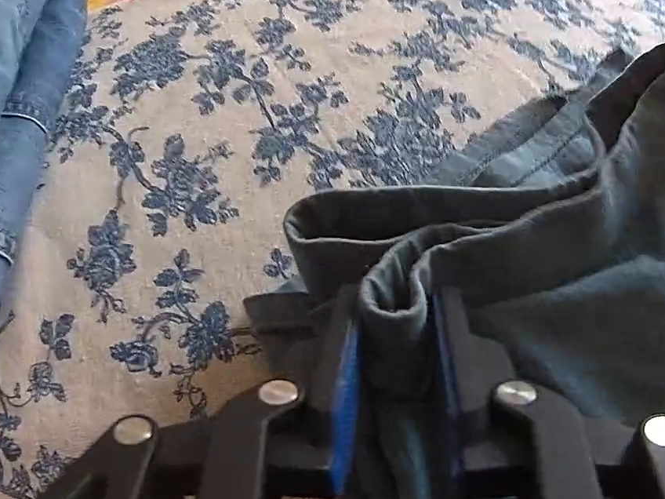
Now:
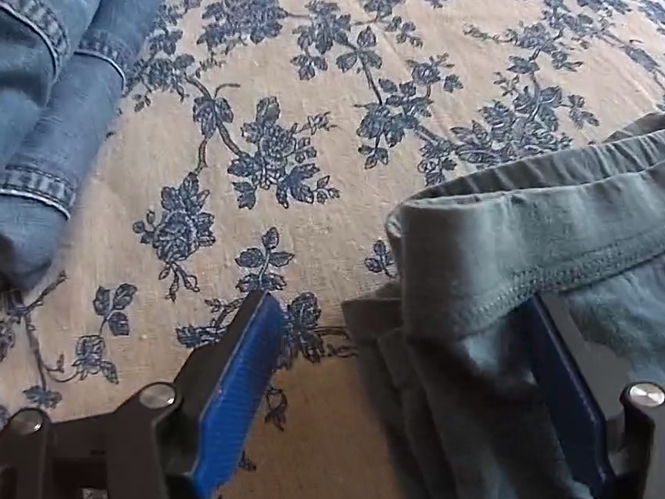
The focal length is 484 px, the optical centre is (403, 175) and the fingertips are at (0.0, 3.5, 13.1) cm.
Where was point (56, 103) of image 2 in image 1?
out of view
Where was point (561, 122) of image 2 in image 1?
[442, 120]
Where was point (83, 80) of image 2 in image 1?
[10, 139]
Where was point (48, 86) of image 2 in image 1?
out of view
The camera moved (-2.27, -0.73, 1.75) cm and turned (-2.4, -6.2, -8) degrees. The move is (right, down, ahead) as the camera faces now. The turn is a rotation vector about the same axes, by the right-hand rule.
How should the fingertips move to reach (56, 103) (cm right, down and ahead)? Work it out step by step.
Match in image 1: out of view, so can't triangulate
Depth ≈ 14.4 cm
Right of the camera ≈ -12.9 cm
Down from the camera ≈ -2.7 cm
Offset = (right, down, depth) - fingertips = (-12.9, -2.7, 14.4) - (0.0, 3.5, 13.1) = (-12.9, -6.2, 1.3) cm
Between the fingers? no
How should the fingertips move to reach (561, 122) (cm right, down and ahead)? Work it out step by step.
Match in image 1: (442, 120)
Lens distortion: too large to triangulate
Depth ≈ 20.4 cm
Right of the camera ≈ 6.9 cm
Down from the camera ≈ -2.3 cm
Offset = (right, down, depth) - fingertips = (6.9, -2.3, 20.4) - (0.0, 3.5, 13.1) = (6.9, -5.8, 7.3) cm
Between the fingers? no
